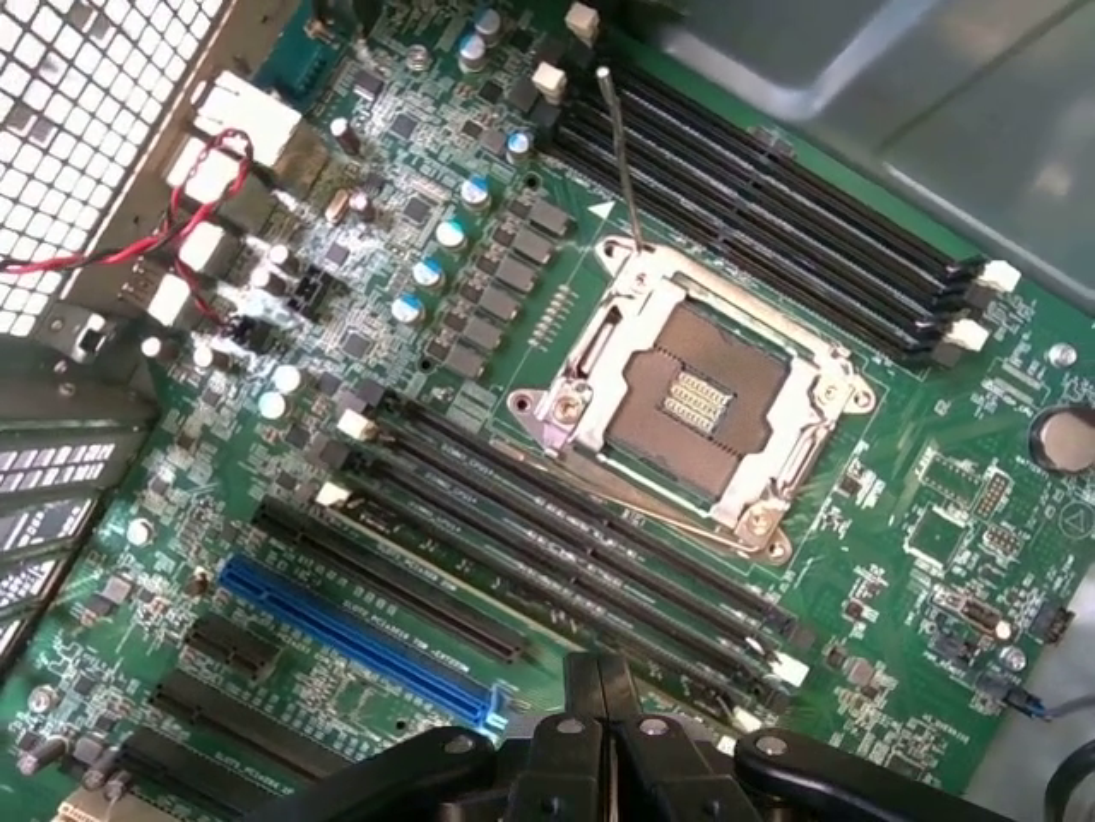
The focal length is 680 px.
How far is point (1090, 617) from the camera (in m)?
0.231
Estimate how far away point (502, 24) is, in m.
0.207
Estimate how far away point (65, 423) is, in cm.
16.9
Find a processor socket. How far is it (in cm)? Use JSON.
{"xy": [685, 403], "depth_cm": 21.6}
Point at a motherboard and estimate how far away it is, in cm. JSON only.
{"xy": [958, 514], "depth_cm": 22.1}
